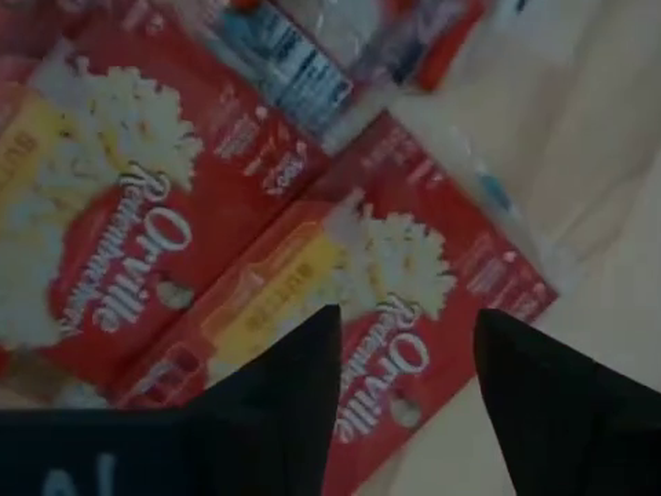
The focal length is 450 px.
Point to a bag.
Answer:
[344,303]

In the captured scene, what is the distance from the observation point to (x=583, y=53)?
201 millimetres

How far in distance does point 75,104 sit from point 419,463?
0.217 metres

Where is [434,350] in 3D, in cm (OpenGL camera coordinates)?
(4.7, -4.6, -19.6)

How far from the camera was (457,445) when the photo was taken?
214 millimetres

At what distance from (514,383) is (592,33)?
198 mm

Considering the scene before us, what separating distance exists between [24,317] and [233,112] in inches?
4.73

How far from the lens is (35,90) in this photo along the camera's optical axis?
179 millimetres

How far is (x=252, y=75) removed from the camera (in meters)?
0.180

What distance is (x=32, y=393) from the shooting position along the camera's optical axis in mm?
198

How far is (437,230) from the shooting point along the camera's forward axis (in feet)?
0.627

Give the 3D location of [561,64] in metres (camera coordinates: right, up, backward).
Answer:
(0.110, 0.088, -0.202)

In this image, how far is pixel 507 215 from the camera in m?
0.207

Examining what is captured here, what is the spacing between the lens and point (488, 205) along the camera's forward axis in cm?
20.7

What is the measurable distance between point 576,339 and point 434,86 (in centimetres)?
14.1
